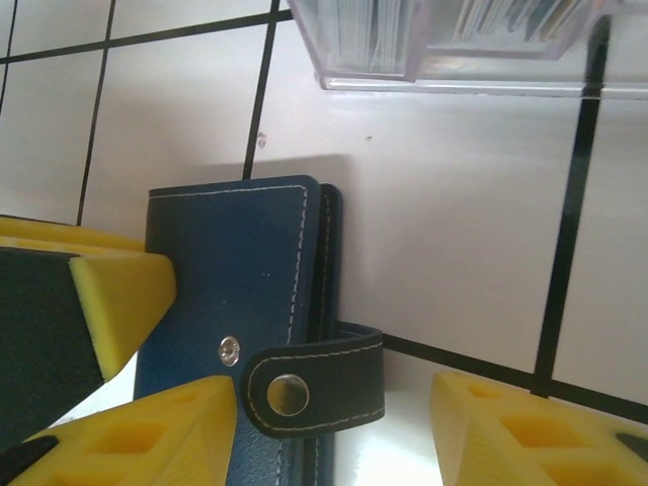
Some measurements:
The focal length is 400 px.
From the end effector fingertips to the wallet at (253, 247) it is 4.7 centimeters.
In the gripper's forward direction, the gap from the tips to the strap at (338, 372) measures 0.5 centimeters.
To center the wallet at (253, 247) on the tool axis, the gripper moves 2.3 centimeters to the left and 2.0 centimeters up.
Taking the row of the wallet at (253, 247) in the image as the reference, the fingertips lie below it.
